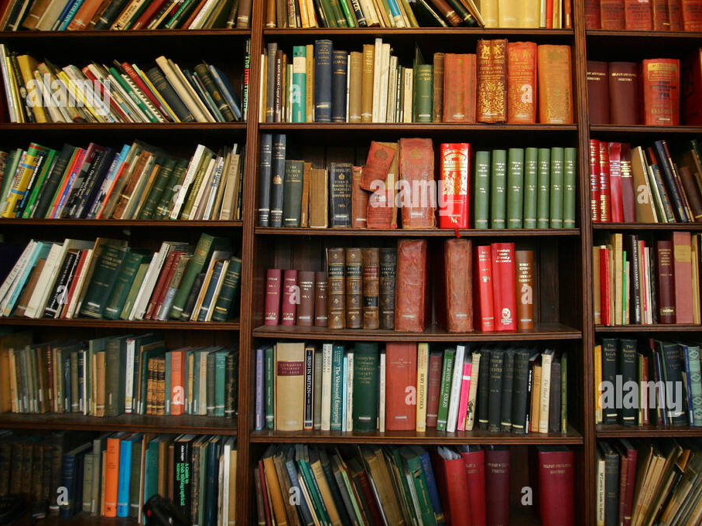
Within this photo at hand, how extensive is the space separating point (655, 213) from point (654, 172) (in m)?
0.15

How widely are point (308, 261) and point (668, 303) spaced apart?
1.33m

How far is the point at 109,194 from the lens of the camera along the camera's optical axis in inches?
72.3

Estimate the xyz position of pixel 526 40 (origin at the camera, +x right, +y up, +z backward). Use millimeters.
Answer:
(632, 801, -1641)

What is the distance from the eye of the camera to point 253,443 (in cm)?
176

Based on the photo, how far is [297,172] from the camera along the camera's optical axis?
1.73 meters

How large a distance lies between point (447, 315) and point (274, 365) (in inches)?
24.4

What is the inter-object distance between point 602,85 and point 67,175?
195cm

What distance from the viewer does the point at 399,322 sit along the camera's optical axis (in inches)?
66.5

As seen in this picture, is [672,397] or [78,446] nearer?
[672,397]

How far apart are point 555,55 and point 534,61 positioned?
0.24 ft

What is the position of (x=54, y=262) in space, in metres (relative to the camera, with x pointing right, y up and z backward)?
(-1.02, 0.01, -1.85)

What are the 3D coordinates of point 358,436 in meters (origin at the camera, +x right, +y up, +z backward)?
(0.03, -0.58, -1.68)

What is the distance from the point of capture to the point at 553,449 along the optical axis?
1.65m

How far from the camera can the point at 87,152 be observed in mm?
1864

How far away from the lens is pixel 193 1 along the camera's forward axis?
5.85 ft

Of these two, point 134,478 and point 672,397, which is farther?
point 134,478

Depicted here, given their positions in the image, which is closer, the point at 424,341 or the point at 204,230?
the point at 424,341

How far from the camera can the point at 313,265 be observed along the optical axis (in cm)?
200

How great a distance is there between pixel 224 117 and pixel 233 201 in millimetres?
306

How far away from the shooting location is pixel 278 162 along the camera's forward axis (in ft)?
5.66
